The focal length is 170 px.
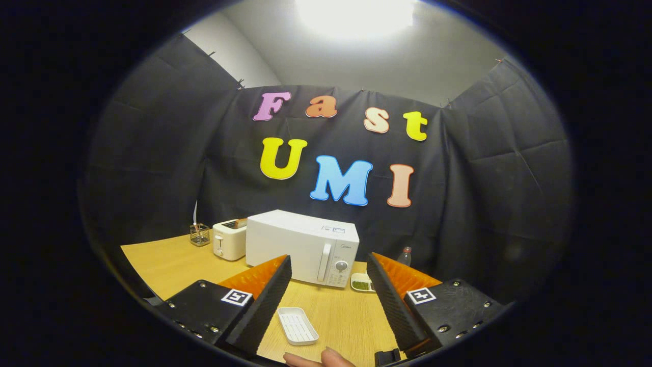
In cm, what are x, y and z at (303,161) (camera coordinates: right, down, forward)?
(-16.9, -19.7, 100.0)

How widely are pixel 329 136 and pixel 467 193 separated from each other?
0.95 metres

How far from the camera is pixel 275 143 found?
102.4 centimetres

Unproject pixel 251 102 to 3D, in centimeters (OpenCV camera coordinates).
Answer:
(-65.0, -81.2, 106.9)

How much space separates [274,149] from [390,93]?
1073 mm

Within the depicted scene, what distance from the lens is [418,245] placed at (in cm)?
86.7

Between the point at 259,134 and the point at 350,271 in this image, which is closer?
the point at 350,271

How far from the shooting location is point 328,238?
1.627ft

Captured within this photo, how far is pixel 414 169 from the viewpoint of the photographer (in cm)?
96.1

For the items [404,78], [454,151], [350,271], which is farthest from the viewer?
[404,78]

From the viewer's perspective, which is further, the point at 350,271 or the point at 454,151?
the point at 454,151

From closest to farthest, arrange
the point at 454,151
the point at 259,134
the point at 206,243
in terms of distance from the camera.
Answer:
the point at 206,243, the point at 454,151, the point at 259,134

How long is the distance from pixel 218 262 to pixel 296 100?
49.95 inches

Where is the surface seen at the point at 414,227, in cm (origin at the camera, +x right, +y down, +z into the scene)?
(50.4, 26.3, 90.3)

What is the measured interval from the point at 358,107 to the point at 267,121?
0.67 meters

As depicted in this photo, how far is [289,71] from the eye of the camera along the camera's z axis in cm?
194.7

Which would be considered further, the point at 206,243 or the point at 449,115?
the point at 449,115

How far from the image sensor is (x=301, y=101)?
3.548 feet

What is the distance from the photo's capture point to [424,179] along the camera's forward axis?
93.4 centimetres

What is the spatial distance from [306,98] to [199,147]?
0.89 metres

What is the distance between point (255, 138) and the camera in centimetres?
103.4

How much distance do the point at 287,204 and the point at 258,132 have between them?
629mm

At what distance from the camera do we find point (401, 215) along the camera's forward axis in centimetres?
92.1
